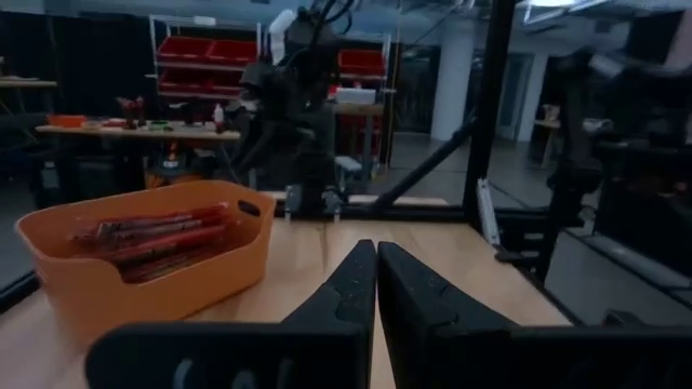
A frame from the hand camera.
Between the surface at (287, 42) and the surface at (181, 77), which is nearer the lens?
The surface at (287, 42).

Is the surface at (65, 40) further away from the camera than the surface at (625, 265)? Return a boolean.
True

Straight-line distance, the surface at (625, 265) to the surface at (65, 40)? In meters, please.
5.255 m.

